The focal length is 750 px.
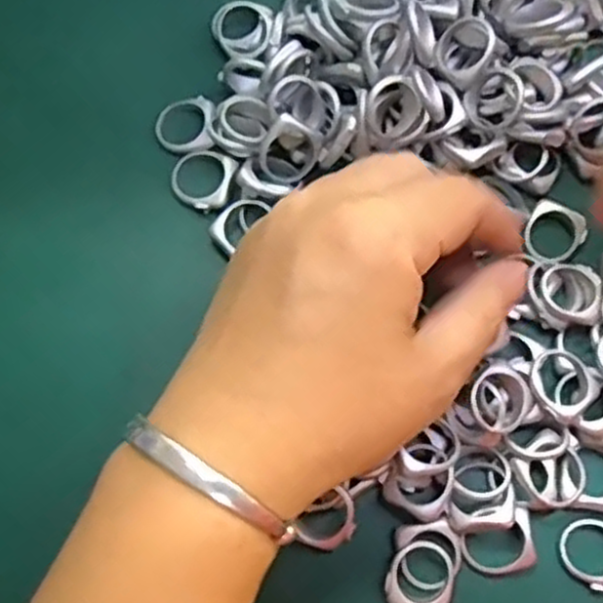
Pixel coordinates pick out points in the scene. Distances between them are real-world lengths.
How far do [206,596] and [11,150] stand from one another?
183mm

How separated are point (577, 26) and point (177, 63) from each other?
5.70 inches

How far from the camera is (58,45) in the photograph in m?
0.293

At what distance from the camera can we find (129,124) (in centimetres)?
28.4

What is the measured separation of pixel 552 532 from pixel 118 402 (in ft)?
0.488

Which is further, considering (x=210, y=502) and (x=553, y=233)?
(x=553, y=233)

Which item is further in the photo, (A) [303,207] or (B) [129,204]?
(B) [129,204]

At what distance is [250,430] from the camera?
18.3 centimetres

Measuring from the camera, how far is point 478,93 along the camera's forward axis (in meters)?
0.270

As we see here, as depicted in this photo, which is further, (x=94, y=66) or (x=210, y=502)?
(x=94, y=66)

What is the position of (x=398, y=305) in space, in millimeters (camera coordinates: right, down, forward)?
(24, 1, 188)

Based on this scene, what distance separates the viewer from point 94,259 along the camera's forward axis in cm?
26.8

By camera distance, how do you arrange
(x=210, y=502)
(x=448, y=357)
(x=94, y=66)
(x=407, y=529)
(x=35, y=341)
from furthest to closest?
(x=94, y=66)
(x=35, y=341)
(x=407, y=529)
(x=448, y=357)
(x=210, y=502)

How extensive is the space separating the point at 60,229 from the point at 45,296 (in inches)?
0.99

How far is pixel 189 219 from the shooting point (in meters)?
0.270

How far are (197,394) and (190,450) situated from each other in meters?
0.015

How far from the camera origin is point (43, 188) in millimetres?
276

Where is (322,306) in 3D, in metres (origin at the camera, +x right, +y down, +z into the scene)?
(0.005, 0.001, 0.183)

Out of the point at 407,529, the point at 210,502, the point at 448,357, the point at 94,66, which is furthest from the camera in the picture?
the point at 94,66

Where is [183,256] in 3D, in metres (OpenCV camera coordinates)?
(-0.041, -0.016, 0.266)

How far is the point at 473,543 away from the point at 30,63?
9.27 inches

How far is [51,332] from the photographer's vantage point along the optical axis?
0.852 ft

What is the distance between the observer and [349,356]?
18.2cm
